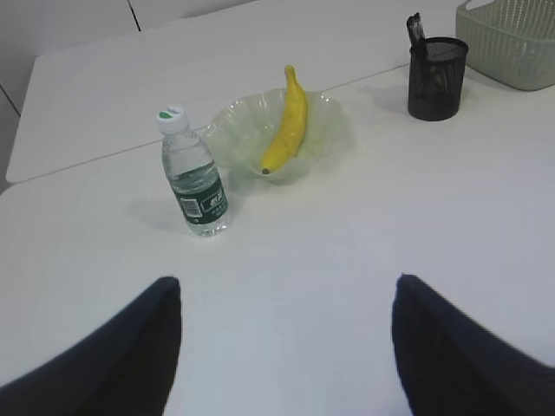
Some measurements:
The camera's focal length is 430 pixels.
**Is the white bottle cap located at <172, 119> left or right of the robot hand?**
left

